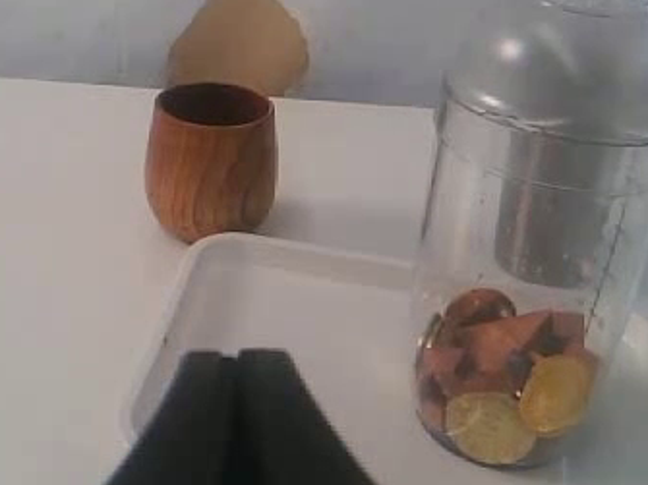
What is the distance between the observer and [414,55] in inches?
29.70

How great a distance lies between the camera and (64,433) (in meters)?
0.391

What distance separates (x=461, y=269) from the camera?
1.178 feet

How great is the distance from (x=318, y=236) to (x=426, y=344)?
0.173m

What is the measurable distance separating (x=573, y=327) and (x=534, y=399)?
0.032 m

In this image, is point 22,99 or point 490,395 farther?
point 22,99

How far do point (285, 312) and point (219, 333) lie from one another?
39mm

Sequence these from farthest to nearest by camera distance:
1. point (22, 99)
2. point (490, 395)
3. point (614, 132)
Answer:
point (22, 99), point (490, 395), point (614, 132)

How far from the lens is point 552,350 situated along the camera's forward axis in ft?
1.174

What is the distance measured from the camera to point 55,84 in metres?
0.721

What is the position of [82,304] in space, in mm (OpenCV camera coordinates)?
(-120, 31, 470)

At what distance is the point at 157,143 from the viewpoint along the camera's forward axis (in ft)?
1.625

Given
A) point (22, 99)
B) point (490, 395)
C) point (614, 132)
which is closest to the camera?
point (614, 132)

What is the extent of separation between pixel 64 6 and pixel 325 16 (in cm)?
21.0

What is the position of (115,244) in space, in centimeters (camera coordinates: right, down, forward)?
(-11.6, 0.2, 52.4)

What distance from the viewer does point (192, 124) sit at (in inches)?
18.64

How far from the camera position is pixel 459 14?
2.408 feet

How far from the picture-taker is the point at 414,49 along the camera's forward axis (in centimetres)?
75.1

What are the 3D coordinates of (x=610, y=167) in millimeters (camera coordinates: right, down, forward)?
(91, -25, 317)

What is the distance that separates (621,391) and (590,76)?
19.2 cm

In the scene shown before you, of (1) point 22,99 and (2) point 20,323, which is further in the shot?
(1) point 22,99

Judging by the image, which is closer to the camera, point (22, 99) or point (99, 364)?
point (99, 364)

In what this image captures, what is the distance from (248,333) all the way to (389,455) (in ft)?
0.309
